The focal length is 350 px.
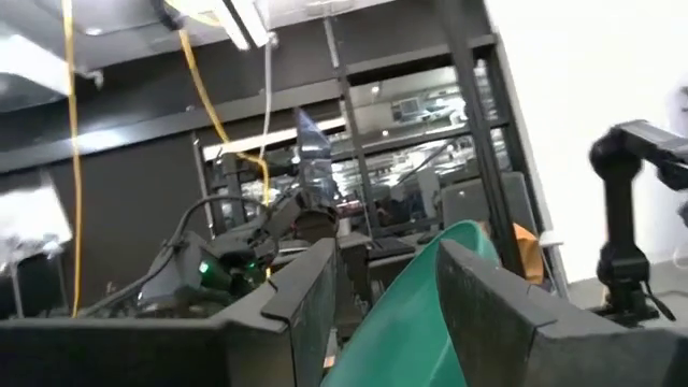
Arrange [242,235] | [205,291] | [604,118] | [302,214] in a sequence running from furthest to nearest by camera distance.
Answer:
[604,118], [302,214], [242,235], [205,291]

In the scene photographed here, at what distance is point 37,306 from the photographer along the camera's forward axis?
3.006 m

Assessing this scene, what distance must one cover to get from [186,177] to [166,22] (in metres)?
1.471

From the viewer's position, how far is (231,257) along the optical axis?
413mm

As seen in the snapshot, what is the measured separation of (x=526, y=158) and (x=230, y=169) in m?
2.965

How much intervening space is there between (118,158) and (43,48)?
119.5cm

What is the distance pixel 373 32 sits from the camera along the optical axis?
3510 millimetres

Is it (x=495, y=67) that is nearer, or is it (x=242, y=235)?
(x=242, y=235)

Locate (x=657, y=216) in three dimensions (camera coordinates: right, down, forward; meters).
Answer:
(2.331, 0.148, 2.587)

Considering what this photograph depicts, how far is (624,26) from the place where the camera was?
274.5cm

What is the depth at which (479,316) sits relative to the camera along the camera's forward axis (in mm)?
77

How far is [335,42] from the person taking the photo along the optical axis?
3501 mm

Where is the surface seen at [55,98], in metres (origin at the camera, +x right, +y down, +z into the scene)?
(-2.837, -0.958, 3.343)

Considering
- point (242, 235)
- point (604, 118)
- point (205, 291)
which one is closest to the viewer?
point (205, 291)

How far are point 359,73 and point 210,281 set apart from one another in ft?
11.281

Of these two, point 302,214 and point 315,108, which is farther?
point 315,108

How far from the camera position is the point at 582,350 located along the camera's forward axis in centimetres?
4.7

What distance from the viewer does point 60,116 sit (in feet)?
10.936

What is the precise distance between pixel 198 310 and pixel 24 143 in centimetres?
417.6

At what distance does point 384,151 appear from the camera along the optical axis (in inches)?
142.88

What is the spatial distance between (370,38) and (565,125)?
2.023 metres

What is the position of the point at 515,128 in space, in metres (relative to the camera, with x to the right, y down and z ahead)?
(1.670, -0.680, 3.438)
